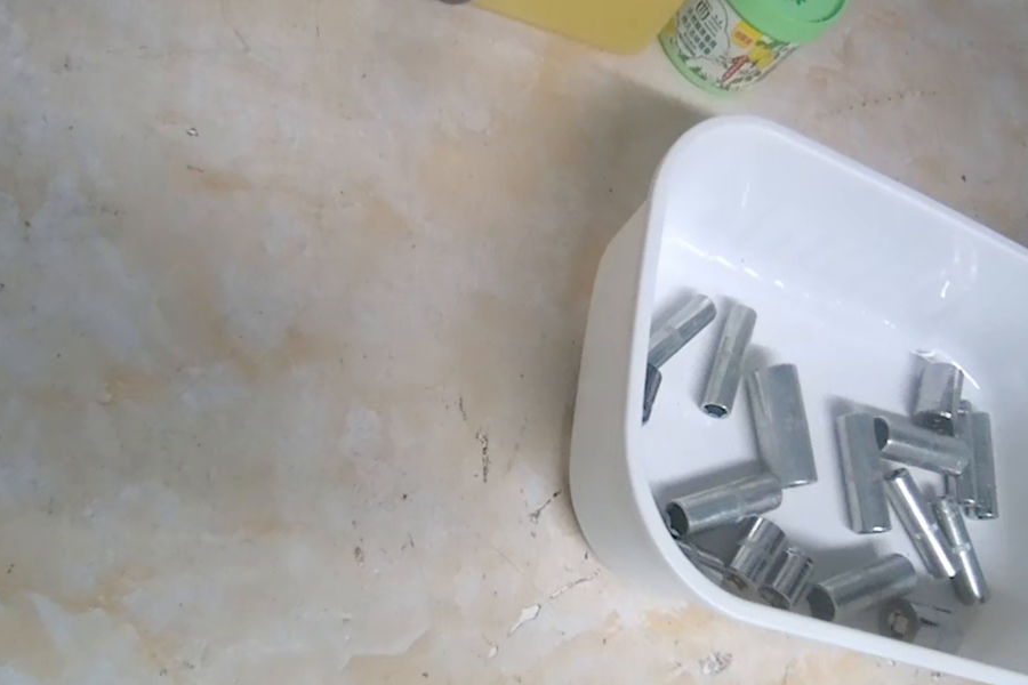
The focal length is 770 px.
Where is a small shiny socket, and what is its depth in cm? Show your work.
Position in the image: (776, 385)
Edge pixels: (769, 366), (793, 485)
Size in pixels = sqrt((793 - 769)^2 + (485 - 366)^2) = 121 px
Actual size: about 4.6 cm
Distance = focal length * actual size / size in pixels = 770 * 4.6 / 121 = 29.3 cm
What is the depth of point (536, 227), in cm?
30.3
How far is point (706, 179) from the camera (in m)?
0.288
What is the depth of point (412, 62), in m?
0.298
